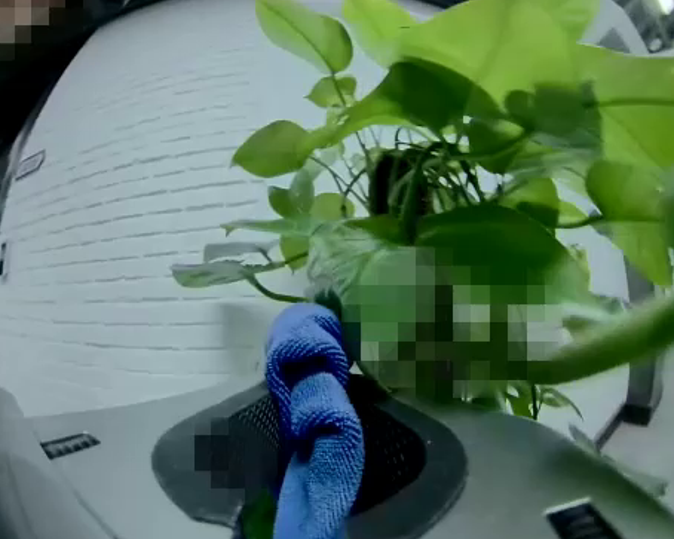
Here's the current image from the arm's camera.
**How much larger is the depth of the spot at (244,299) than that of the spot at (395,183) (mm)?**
I'd say 286mm.

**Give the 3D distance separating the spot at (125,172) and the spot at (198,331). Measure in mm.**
Around 621mm.

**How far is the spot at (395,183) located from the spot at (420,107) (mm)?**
Around 148mm.

